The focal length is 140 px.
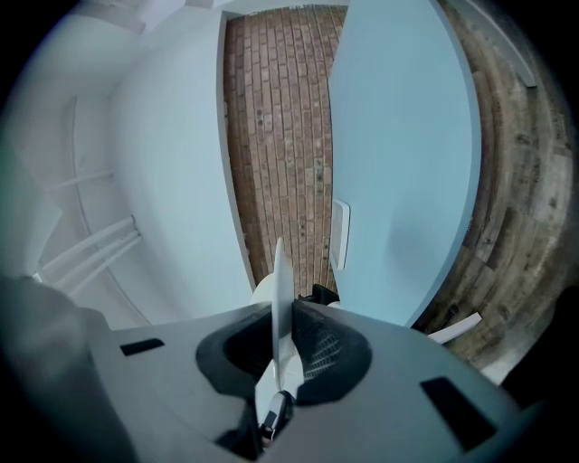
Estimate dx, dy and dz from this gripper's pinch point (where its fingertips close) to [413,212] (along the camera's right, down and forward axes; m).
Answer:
(0.208, -0.089, 0.067)

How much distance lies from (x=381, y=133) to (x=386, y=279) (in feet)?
1.083

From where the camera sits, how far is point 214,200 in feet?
2.784

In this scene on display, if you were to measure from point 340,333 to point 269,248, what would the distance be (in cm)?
108.1

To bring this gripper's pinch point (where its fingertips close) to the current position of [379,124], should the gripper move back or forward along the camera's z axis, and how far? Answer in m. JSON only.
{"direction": "forward", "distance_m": 0.117}

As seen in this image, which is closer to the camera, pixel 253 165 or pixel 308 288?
pixel 253 165

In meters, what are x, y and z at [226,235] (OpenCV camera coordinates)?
(-0.464, 0.009, 0.957)

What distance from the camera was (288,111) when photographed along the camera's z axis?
0.683 metres

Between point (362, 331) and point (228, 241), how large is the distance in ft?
3.431

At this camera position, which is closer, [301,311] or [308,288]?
[301,311]

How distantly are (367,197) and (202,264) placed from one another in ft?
4.407

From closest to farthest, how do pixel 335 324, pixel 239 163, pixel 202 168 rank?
pixel 335 324 → pixel 202 168 → pixel 239 163

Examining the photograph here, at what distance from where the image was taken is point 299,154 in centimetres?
79.4

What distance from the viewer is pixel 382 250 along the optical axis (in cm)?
28.8

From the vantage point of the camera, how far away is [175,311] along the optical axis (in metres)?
1.755

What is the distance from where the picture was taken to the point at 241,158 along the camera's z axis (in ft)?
2.763

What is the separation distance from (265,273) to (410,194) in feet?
4.048

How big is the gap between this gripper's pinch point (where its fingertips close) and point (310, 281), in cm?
120.3

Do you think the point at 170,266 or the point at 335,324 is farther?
the point at 170,266

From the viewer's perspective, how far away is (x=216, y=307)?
1.419 m

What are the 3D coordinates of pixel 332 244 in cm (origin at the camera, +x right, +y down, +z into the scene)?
(26.6, 6.3, 81.6)

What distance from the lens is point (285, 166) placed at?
0.839 m

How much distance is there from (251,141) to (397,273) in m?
1.008

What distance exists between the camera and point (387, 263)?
0.261 metres

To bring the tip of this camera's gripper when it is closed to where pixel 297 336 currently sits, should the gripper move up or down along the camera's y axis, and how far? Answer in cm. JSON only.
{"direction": "down", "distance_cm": 3.0}

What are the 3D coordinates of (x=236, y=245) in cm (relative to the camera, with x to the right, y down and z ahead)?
(-39.5, 8.4, 98.2)

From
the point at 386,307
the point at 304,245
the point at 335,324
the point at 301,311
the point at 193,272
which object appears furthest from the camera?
the point at 193,272
